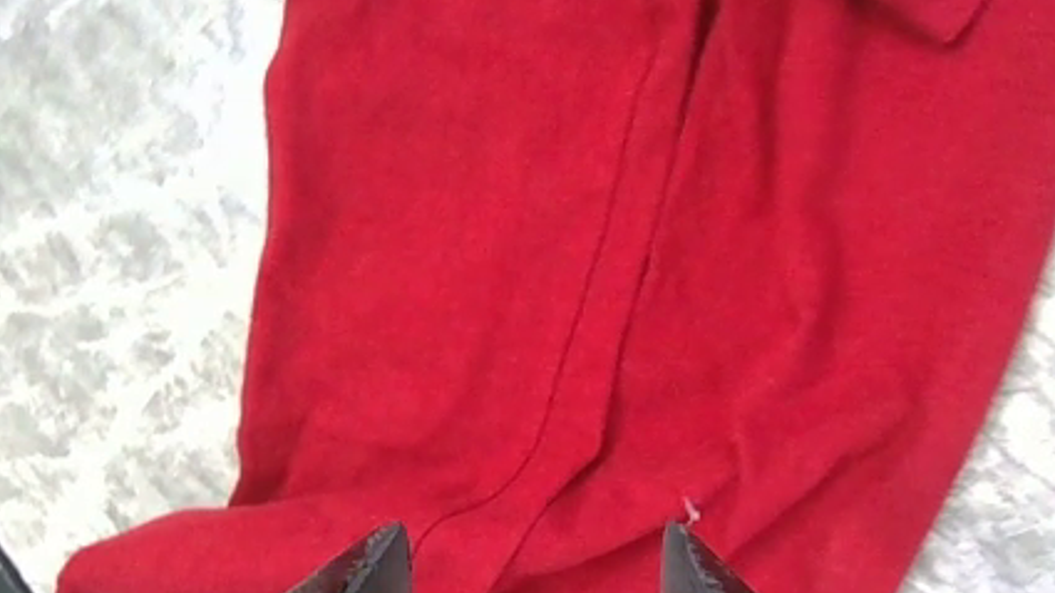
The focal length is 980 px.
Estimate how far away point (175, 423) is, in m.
0.347
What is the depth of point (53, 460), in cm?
36.5
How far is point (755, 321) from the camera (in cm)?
27.3
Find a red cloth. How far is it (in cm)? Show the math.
Pixel: (676, 145)
Opposite edges: (270, 241), (955, 472)
Span in pixels = sqrt((955 - 270)**2 + (472 - 241)**2) = 723 px
Physical span ~ 21.7 cm
Distance = focal length * physical span / span in pixels = 980 * 21.7 / 723 = 29.4 cm
